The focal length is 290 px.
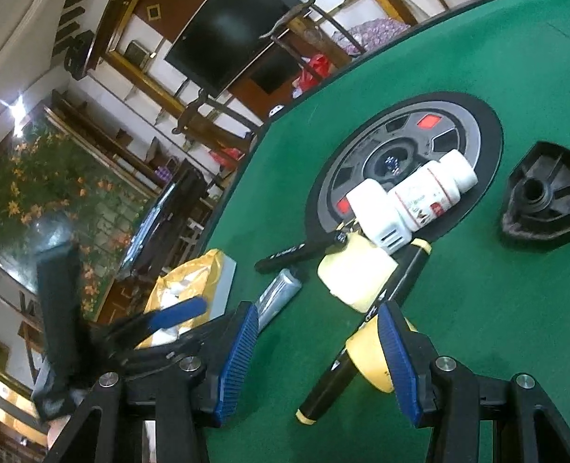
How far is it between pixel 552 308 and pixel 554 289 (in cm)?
1.0

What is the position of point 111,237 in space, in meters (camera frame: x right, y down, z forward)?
(-1.864, 0.053, 2.681)

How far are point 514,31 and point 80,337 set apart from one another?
52.9 centimetres

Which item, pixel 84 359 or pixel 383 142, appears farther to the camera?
pixel 383 142

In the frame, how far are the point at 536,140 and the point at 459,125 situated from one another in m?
0.082

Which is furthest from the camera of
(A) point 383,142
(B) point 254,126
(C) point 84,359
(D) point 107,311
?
(D) point 107,311

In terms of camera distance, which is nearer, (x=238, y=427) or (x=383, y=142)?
(x=238, y=427)

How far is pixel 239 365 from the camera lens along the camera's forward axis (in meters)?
0.089

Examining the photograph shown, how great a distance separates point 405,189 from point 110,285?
2970 mm

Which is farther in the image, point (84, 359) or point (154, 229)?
point (154, 229)

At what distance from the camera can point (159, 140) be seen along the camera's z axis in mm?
3119

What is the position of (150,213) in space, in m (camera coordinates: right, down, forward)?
(-1.068, -0.140, 2.100)

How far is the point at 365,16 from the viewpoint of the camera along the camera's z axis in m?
1.604

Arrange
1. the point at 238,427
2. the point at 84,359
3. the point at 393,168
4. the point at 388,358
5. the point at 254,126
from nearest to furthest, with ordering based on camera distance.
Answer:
the point at 388,358 < the point at 84,359 < the point at 238,427 < the point at 393,168 < the point at 254,126

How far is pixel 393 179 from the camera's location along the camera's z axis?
24.7 cm

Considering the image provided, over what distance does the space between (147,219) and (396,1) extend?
7.903ft

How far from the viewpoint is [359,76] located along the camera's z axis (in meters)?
0.484

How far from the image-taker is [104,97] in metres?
2.668

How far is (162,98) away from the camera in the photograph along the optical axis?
8.340ft

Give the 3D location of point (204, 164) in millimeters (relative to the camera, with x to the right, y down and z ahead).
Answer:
(-919, -746, 3102)

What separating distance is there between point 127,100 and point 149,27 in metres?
0.911

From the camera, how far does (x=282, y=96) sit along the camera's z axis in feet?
7.667

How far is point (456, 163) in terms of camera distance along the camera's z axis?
159 millimetres
